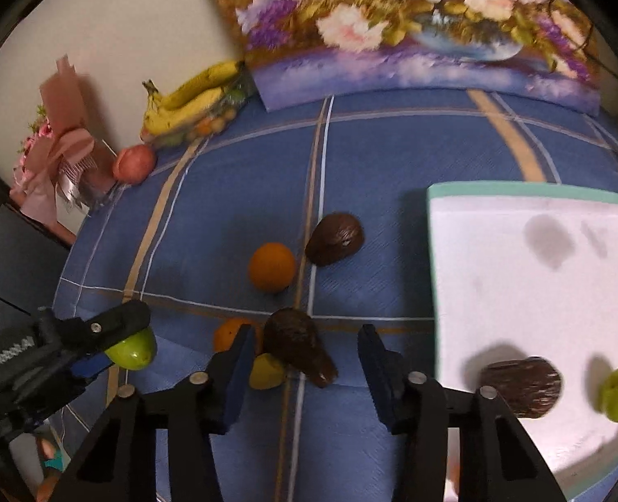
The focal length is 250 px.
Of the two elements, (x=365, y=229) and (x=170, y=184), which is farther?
(x=170, y=184)

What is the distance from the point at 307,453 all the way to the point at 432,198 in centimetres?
18.6

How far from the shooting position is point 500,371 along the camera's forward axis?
94 mm

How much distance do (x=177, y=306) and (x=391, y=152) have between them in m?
0.245

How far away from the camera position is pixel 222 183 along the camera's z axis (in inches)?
10.67

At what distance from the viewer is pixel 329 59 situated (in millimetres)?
257

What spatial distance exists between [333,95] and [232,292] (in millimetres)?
283

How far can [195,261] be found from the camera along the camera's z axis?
0.744 feet

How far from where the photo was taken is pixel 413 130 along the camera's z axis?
219mm

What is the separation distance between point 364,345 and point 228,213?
192mm

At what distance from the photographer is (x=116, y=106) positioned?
0.369 meters

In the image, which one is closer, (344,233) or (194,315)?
(344,233)

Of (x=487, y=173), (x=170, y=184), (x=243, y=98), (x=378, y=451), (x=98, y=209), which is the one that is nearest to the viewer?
(x=378, y=451)

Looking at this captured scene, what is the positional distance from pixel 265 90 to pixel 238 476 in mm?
432

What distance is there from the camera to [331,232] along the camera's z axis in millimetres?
163

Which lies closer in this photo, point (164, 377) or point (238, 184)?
point (164, 377)

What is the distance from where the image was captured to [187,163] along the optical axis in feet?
1.093

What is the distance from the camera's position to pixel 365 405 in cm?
12.8

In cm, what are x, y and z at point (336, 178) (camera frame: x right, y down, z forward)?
(2.5, -6.5, 21.7)

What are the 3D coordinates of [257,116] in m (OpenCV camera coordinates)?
(-0.076, -0.201, 0.332)

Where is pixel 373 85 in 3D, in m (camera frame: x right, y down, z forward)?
(0.085, -0.221, 0.273)

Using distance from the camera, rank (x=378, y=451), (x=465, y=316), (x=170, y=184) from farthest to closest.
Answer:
(x=170, y=184), (x=465, y=316), (x=378, y=451)

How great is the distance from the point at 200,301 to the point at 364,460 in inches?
7.01
